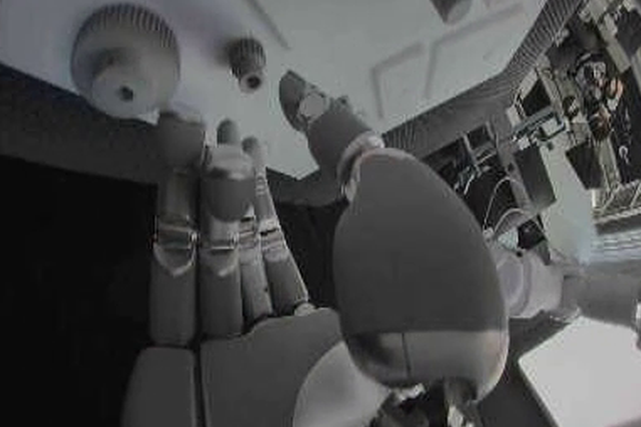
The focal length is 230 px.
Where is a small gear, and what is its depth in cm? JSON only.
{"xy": [246, 59], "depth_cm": 11.5}
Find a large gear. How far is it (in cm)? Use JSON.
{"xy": [123, 56], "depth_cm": 7.4}
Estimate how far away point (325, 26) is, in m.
0.120
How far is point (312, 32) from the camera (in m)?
0.121
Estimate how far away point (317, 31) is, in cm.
12.1
